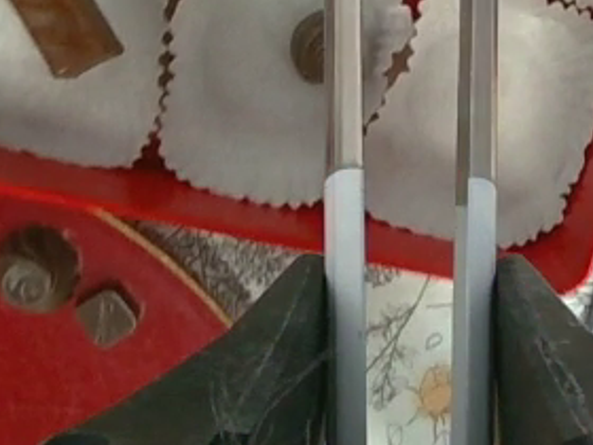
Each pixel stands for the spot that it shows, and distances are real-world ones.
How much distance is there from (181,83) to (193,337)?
0.302 feet

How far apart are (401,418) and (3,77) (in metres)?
0.182

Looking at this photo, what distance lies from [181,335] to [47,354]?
0.155 feet

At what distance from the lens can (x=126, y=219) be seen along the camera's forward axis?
1.000 feet

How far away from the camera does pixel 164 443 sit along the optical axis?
78 millimetres

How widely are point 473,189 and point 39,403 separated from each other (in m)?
0.251

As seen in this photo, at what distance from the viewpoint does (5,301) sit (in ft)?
1.090

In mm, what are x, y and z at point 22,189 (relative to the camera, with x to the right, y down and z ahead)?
(-72, -9, 256)

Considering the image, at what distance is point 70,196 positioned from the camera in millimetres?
258

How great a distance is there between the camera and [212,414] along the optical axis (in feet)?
0.284

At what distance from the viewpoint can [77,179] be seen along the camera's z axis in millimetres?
281

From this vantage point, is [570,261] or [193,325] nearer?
[570,261]

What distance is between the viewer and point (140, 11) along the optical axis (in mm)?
299

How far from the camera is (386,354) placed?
1.102 feet

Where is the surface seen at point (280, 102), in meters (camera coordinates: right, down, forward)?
(-0.005, -0.040, 0.307)

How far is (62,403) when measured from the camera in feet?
1.125

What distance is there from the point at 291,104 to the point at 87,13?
70 mm

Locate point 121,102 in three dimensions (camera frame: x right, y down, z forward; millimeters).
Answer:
(-55, -39, 304)

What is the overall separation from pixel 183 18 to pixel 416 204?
95 millimetres
